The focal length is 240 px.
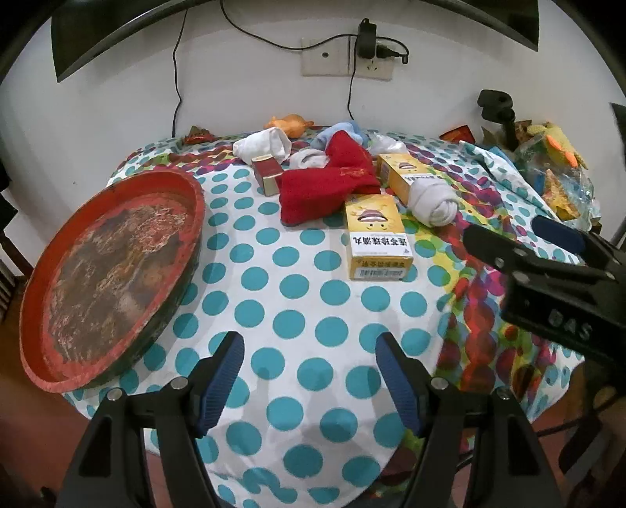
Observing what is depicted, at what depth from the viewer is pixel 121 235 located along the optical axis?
254mm

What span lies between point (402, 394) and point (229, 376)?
2.81 inches

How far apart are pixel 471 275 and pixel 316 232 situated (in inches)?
6.14

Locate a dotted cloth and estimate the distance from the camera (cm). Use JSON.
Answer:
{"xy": [305, 297], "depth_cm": 19.4}

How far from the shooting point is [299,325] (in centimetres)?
17.9

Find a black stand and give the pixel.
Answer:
[501,113]

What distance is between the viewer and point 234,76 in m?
0.331

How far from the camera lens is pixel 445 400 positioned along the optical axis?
62 mm

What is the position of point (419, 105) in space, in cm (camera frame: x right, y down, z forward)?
(22.5, -33.6, 36.8)

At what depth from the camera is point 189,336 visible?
172 mm

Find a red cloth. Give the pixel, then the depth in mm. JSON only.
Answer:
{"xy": [329, 184], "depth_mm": 212}

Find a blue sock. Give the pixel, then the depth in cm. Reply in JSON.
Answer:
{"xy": [353, 129], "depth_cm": 31.6}

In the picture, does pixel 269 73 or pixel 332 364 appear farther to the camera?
pixel 269 73

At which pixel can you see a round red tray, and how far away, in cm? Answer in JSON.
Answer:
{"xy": [114, 266], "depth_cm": 22.0}

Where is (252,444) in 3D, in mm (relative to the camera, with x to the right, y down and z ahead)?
(-37, 115, 125)

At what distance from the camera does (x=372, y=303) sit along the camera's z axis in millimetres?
189

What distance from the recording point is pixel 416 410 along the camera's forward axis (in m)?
0.063

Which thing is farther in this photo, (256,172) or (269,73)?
(269,73)

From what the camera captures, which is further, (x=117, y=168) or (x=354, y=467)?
(x=117, y=168)

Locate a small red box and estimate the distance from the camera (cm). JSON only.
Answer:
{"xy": [268, 172], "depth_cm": 26.6}

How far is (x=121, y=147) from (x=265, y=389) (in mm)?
645

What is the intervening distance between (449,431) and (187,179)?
1.041 feet

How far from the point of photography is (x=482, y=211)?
10.37 inches
